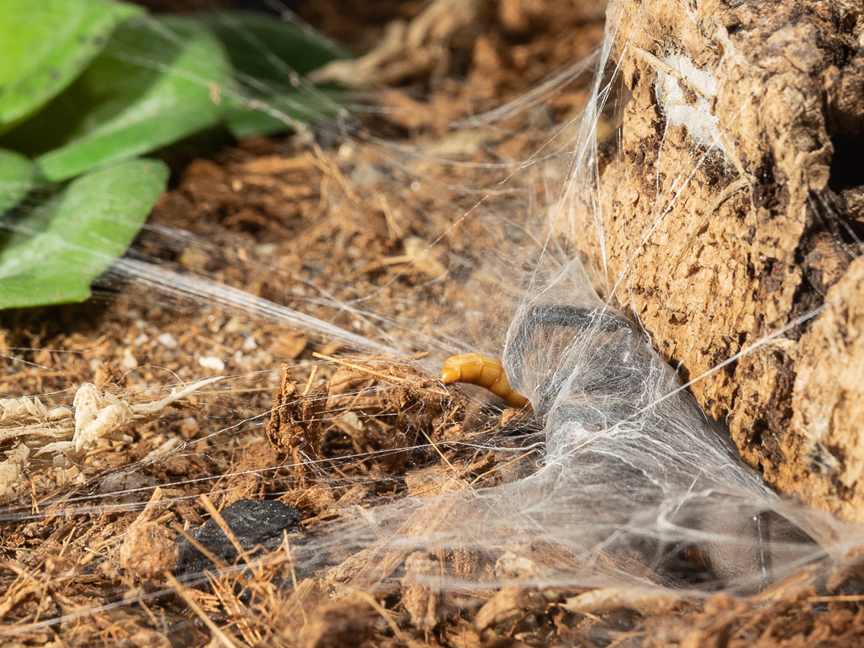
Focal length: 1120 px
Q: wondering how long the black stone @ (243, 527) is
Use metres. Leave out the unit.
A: 0.020
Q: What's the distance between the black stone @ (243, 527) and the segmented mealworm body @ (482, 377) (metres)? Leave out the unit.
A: 0.047
